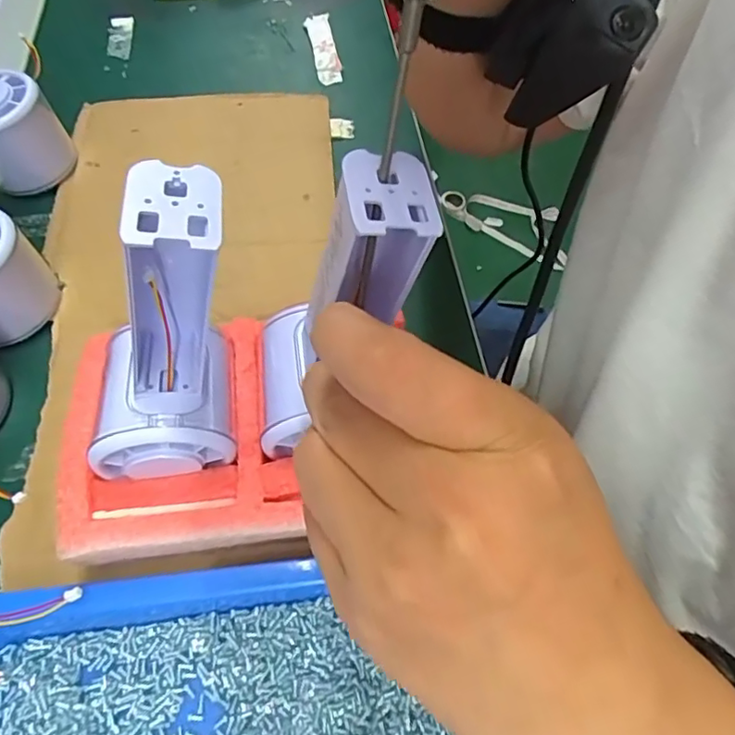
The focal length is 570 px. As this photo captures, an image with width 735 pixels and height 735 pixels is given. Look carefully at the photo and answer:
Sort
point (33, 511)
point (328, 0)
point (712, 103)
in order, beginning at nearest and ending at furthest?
point (712, 103) < point (33, 511) < point (328, 0)

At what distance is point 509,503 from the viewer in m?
0.133

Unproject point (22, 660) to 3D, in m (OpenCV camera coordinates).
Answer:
(-0.139, 0.115, 0.246)

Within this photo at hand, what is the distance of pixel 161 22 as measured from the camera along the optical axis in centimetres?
43.8

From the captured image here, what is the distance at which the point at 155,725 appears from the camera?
0.243m

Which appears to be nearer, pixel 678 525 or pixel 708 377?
pixel 708 377

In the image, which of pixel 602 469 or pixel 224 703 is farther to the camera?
pixel 602 469

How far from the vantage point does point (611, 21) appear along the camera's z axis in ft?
0.542

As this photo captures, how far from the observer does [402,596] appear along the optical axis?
13.8cm

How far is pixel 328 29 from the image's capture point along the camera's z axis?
439 millimetres

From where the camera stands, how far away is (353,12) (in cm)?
45.3

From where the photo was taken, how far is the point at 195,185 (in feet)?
0.515

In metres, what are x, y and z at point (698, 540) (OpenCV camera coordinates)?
(0.158, 0.080, 0.285)

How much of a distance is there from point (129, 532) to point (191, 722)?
3.12 inches

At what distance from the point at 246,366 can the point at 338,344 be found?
13.2 cm

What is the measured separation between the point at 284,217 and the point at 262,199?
0.021m

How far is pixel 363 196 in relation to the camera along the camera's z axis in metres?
0.154

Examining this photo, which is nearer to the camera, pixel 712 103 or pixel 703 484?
pixel 712 103

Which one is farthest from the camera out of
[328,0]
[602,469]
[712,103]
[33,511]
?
[328,0]

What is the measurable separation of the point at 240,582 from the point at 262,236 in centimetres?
19.4

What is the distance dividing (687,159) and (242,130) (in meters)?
0.278

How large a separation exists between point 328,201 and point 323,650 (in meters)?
0.248

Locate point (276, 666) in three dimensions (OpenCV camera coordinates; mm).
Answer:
(-38, 120, 251)
